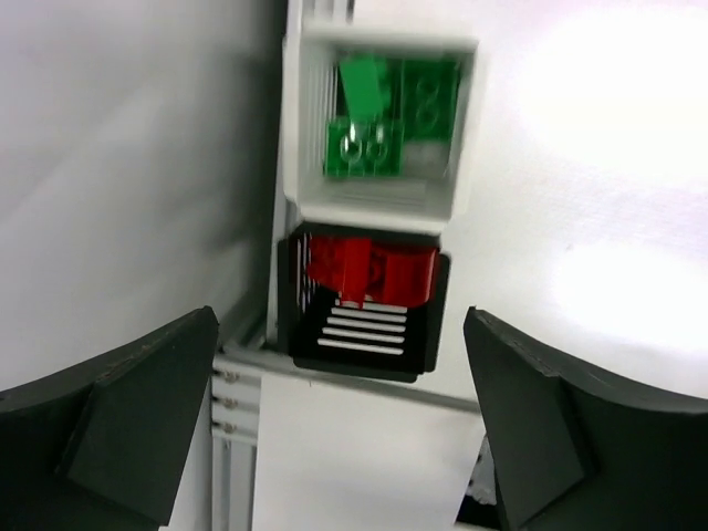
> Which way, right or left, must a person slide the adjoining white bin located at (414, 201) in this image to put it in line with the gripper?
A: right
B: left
B
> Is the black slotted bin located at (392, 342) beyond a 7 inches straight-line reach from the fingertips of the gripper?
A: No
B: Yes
A
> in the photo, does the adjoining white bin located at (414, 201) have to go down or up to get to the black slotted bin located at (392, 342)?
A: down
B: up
A
